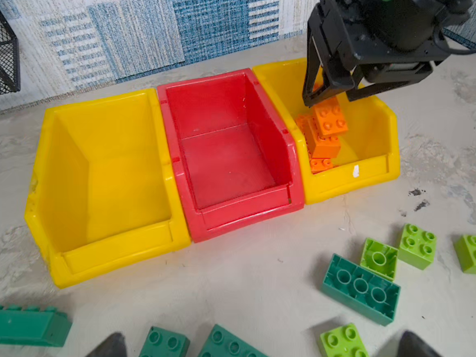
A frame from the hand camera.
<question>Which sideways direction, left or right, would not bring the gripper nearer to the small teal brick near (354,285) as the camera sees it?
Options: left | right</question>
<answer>left</answer>
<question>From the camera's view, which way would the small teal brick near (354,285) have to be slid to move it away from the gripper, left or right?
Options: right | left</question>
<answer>right</answer>
